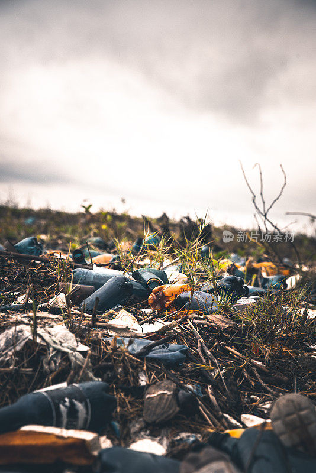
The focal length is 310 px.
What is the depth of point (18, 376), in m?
0.613
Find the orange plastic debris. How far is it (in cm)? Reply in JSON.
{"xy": [165, 295], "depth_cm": 88.8}
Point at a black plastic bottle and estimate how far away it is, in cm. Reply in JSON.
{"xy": [103, 278], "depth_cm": 96.2}
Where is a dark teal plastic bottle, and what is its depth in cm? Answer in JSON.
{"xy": [150, 277], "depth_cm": 95.8}
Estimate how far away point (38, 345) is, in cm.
65.4
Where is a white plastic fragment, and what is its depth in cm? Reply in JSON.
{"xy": [252, 420], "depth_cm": 62.0}
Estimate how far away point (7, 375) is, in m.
0.612
